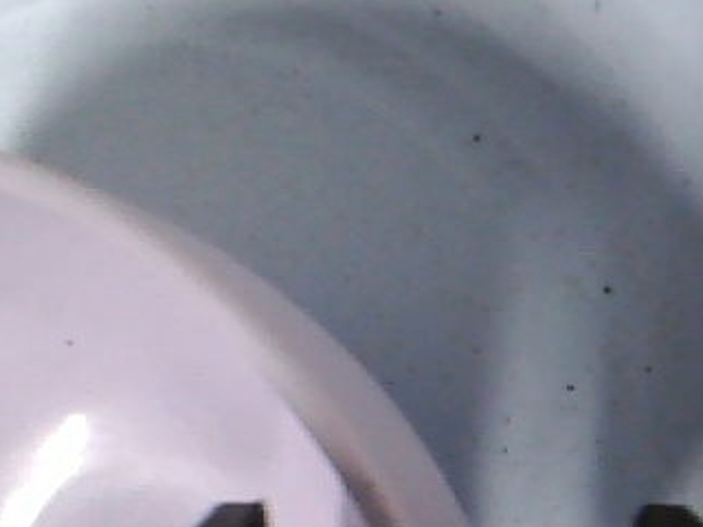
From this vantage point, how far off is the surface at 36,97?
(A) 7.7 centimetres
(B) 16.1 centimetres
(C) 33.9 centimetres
(B)
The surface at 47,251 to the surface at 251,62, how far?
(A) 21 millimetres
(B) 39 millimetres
(B)
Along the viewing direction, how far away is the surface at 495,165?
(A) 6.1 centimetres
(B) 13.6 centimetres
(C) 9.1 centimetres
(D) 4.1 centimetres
(B)
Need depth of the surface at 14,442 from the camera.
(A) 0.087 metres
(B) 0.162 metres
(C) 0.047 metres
(B)
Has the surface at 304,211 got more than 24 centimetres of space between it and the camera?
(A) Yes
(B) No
(B)
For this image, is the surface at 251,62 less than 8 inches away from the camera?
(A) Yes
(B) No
(A)
